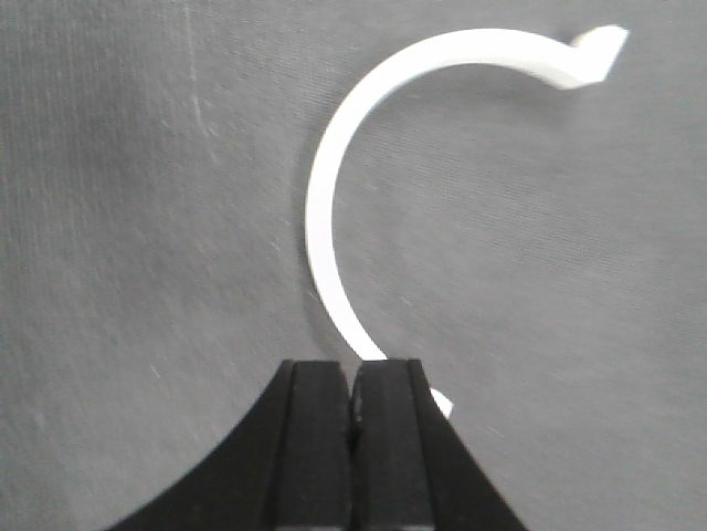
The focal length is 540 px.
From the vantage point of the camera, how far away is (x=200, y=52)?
0.755ft

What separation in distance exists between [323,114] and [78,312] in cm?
13.1

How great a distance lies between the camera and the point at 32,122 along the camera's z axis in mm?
221

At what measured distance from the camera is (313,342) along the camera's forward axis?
0.235m

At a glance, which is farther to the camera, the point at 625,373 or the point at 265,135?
the point at 625,373

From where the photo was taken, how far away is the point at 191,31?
0.230 m

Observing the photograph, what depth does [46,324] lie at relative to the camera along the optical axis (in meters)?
0.221

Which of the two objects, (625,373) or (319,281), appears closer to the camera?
(319,281)

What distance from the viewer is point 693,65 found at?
26.2 centimetres

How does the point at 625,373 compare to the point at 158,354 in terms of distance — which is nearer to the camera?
the point at 158,354

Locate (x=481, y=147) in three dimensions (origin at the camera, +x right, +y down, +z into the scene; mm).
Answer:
(64, -42, 247)

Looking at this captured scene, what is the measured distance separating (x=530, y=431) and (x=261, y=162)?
0.171 m

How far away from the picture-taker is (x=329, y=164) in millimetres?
220

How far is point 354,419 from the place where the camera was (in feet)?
0.292

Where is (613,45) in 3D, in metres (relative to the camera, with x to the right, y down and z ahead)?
(0.120, -0.085, 0.240)

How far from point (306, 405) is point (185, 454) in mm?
159

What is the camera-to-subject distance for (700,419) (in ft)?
0.850

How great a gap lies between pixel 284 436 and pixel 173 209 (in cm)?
16.2

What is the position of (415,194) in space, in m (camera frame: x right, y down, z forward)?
(0.034, -0.021, 0.242)

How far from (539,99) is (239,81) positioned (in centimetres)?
13.6

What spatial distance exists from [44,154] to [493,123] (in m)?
0.192
